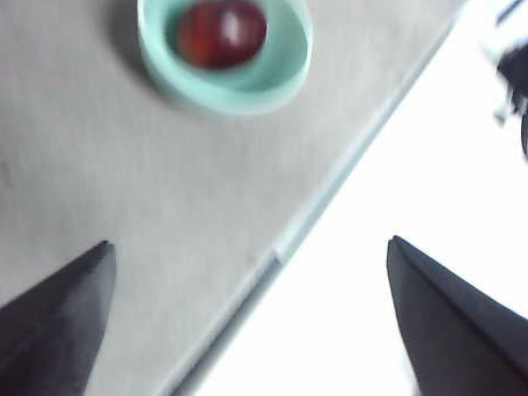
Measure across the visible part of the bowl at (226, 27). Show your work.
Actual size ≈ 12.2 cm
Opposite edges: (138, 27), (312, 27)
Size in pixels = 312 - 138 = 174 px
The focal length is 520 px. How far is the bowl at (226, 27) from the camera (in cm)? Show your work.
Distance = focal length × actual size / size in pixels = 520 × 12.2 / 174 = 36.5 cm
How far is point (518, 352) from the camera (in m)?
0.075
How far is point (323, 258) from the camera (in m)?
0.368
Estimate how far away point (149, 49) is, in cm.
34.3
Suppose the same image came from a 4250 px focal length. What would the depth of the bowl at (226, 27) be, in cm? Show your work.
Distance = focal length × actual size / size in pixels = 4250 × 12.2 / 174 = 298.0 cm
